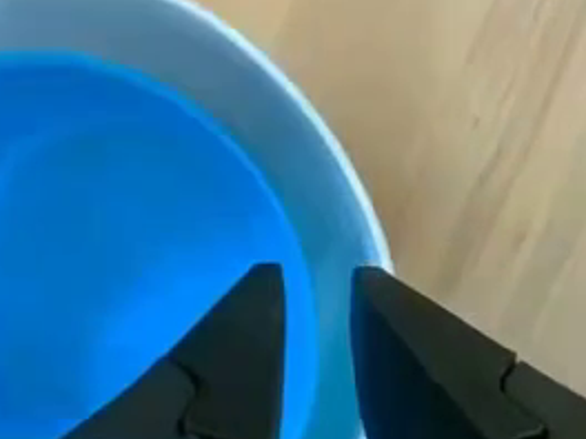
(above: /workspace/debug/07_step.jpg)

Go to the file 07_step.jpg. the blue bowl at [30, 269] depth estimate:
19.8 centimeters
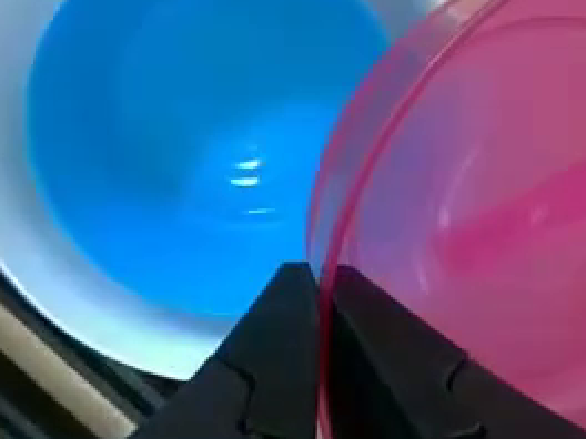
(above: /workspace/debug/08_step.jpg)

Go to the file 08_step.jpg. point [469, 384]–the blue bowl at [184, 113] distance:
19.7 centimeters
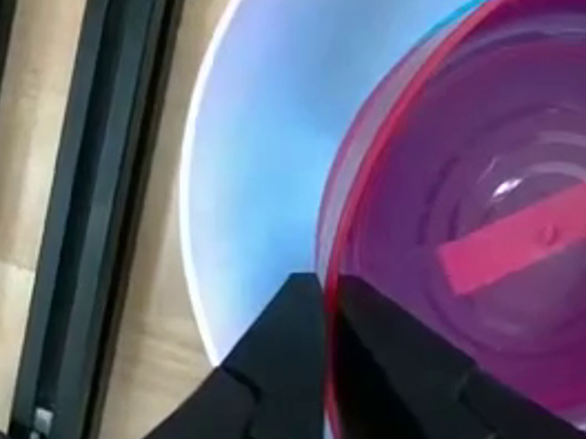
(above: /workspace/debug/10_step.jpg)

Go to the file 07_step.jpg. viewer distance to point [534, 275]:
18.7 centimeters
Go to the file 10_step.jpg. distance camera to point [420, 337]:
8.2 centimeters
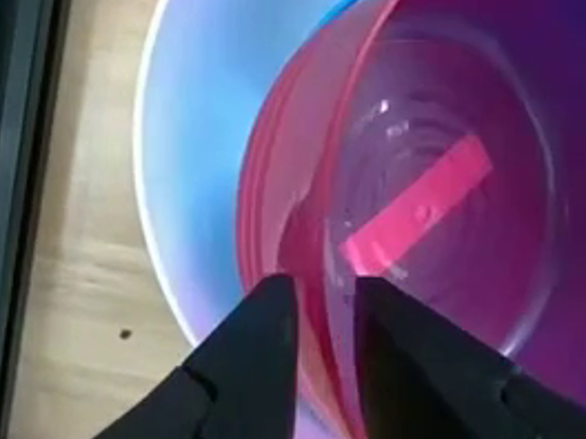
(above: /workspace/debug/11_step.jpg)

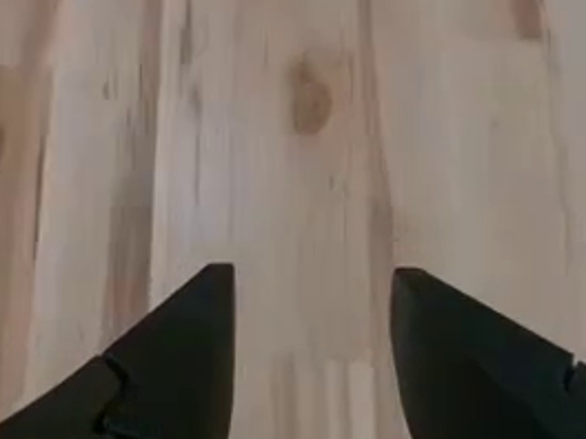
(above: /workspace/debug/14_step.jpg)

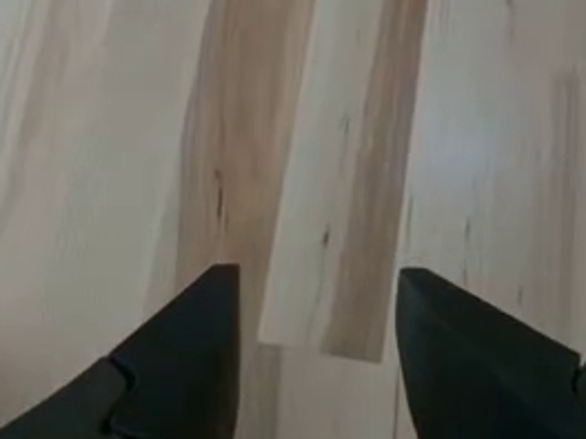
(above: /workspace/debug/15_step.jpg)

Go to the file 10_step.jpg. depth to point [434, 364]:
7.4 centimeters
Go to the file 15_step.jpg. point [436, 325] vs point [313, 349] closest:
point [436, 325]
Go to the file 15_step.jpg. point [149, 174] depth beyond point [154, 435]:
21.8 centimeters
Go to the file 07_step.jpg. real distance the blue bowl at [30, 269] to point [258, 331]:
13.5 centimeters
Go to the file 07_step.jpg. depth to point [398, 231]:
19.0 centimeters
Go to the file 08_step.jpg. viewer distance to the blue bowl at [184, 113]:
25.2 centimeters
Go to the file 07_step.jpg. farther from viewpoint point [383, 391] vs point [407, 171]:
point [407, 171]
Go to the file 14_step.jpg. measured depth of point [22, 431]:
6.2 centimeters
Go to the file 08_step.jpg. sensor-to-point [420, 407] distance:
6.6 centimeters
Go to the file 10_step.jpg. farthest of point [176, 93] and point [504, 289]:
point [176, 93]
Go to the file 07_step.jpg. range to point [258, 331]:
8.2 centimeters
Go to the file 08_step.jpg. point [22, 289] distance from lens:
23.1 centimeters
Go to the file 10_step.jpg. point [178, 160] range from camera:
20.5 centimeters
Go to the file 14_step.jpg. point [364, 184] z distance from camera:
30.6 centimeters
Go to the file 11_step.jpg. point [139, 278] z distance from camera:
21.3 centimeters
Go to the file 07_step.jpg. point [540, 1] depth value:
17.5 centimeters
